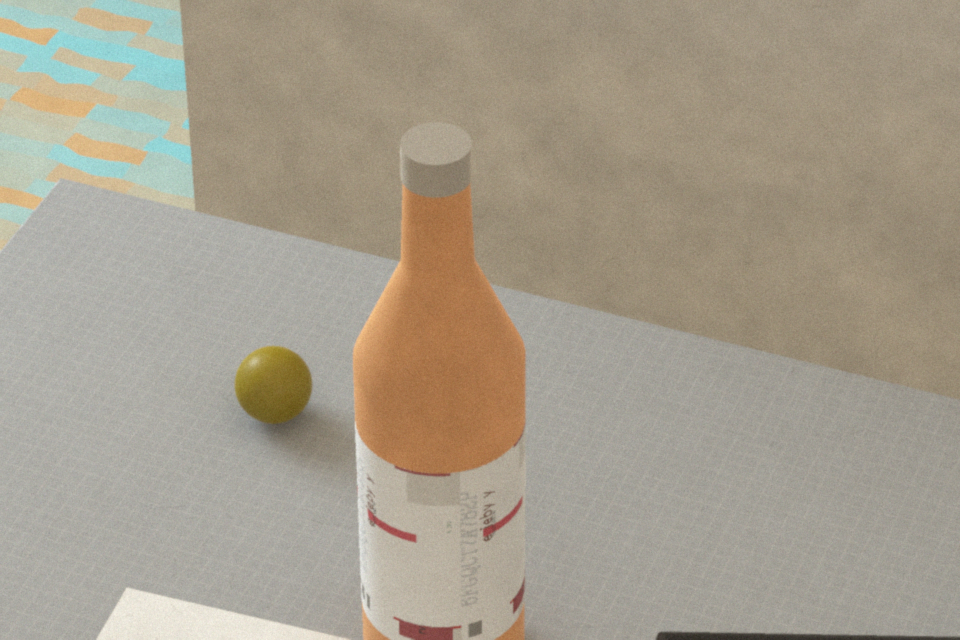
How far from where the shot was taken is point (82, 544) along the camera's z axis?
165.8cm

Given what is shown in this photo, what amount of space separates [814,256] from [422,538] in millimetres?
521

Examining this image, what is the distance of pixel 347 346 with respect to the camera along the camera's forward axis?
1775 millimetres

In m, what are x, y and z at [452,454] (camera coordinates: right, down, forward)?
(-0.012, 0.059, 1.466)

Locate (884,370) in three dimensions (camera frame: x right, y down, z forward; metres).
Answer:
(0.238, 0.030, 1.983)

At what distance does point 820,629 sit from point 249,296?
15.09 inches

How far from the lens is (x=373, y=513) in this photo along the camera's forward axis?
1507 millimetres

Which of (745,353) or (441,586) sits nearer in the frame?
(441,586)

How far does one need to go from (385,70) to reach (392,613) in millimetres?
533

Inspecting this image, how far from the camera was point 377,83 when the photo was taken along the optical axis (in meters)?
1.998

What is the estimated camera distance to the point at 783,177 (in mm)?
1925

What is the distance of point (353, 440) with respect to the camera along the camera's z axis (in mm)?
1717

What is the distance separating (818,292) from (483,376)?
55.3 centimetres

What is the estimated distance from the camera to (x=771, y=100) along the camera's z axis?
1.895 meters

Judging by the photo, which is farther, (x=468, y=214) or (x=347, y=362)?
(x=347, y=362)

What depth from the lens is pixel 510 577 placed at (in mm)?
1534
